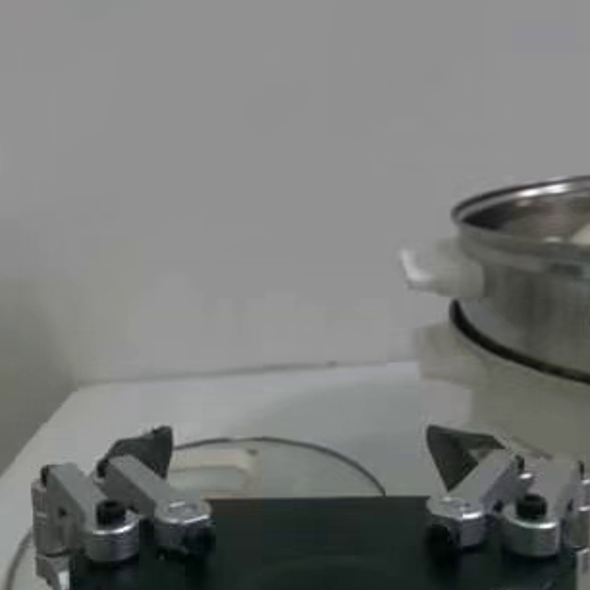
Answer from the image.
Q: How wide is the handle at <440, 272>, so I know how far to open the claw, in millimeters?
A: 50 millimetres
